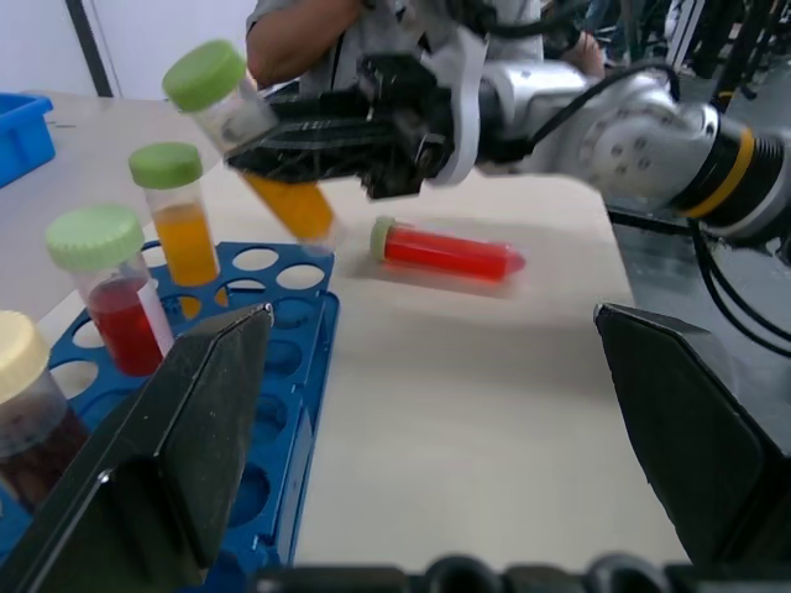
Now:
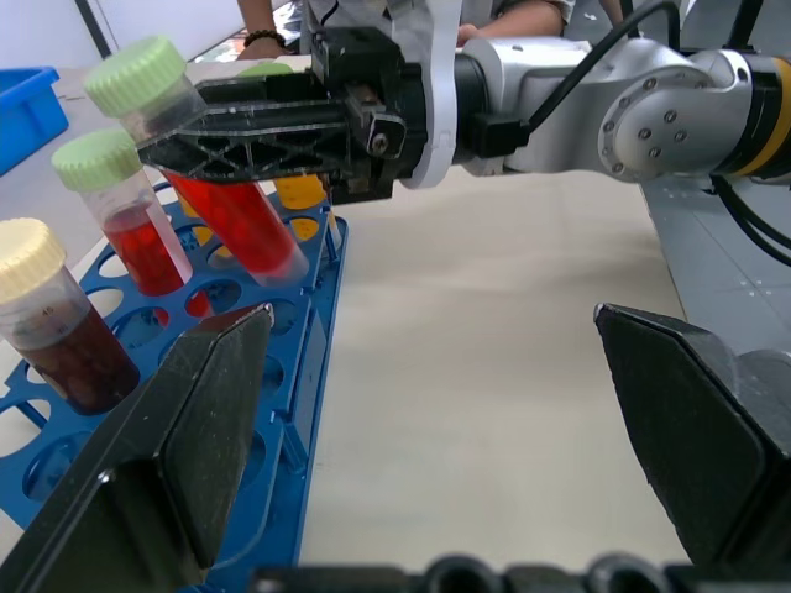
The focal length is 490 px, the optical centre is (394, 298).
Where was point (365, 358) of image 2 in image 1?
[350, 456]
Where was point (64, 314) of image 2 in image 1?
[35, 421]
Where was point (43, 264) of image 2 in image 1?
[22, 371]
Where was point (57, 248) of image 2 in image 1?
[38, 348]
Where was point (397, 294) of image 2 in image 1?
[387, 384]
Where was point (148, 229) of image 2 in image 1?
[135, 308]
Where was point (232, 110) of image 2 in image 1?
moved
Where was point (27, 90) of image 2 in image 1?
[18, 118]
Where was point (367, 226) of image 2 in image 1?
[359, 304]
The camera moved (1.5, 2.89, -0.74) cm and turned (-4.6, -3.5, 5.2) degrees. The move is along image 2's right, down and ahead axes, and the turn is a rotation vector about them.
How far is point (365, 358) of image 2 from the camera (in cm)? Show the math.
Match in image 1: (350, 456)
Lens distortion: small
With the camera's turn undone = (350, 456) rotated by (4.6, 3.5, -5.2) degrees = (393, 415)
Shift in y = 415 - 358 = 57 px
Pixels from centre = 415 - 298 = 117 px
Depth = (focal length * move down - pixels from centre * move ahead) / shift = (490 * 2.89 - 117 * (-0.74)) / 57 = (1416.1 - (-86.58)) / 57 = 1502.68 / 57 = 26.4 cm
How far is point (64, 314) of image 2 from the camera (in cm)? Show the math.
Match in image 1: (35, 421)
Lens distortion: small
With the camera's turn undone = (35, 421) rotated by (4.6, 3.5, -5.2) degrees = (95, 405)
Shift in y = 405 - 314 = 91 px
Pixels from centre = 405 - 298 = 107 px
Depth = (focal length * move down - pixels from centre * move ahead) / shift = (490 * 2.89 - 107 * (-0.74)) / 91 = (1416.1 - (-79.18)) / 91 = 1495.28 / 91 = 16.4 cm
